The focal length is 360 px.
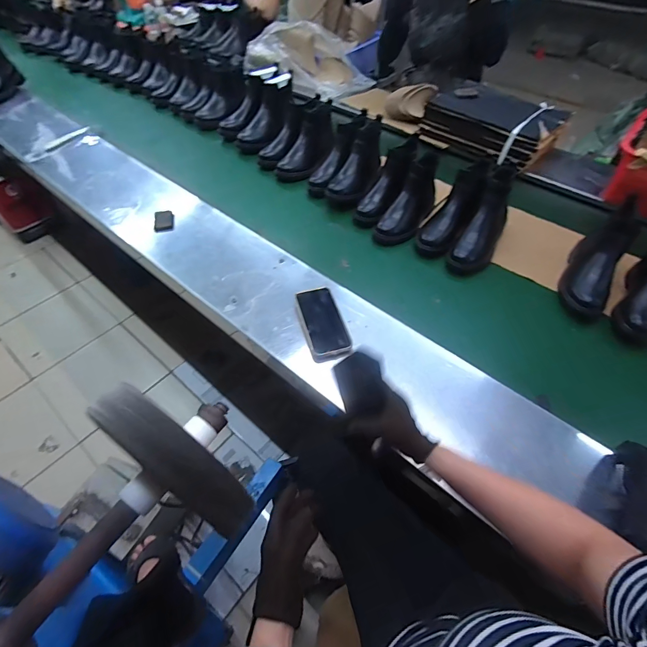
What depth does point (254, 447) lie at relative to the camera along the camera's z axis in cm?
135.5

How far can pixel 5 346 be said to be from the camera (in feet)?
5.296

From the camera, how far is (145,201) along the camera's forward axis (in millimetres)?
1010

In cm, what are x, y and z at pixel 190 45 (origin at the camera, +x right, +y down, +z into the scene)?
(-55.9, -117.3, 152.8)

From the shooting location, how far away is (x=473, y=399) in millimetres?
625

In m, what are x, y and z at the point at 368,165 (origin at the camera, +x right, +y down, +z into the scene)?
(0.130, -0.455, 1.045)

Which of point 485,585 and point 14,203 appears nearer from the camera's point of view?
point 485,585

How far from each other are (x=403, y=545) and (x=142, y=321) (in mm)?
1565

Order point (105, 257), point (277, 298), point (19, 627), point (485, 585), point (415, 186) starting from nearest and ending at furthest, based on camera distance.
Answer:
point (19, 627), point (485, 585), point (277, 298), point (415, 186), point (105, 257)

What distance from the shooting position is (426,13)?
1.263 meters

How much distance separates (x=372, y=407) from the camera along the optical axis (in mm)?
515

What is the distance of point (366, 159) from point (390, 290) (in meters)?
0.411

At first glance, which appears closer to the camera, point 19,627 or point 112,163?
point 19,627

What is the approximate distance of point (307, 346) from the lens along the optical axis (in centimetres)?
72.1

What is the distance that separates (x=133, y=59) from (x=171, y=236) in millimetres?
1178

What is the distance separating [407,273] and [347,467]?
0.493 meters

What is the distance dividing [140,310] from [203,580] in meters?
1.281

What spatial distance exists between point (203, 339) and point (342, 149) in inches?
36.00

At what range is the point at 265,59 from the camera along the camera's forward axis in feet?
4.896

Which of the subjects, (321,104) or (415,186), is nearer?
(415,186)

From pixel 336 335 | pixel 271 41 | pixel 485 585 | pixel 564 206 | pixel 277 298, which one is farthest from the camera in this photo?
pixel 271 41

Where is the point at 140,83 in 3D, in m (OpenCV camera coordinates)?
(-0.765, -1.000, 1.513)

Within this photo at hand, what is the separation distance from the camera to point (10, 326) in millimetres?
1702
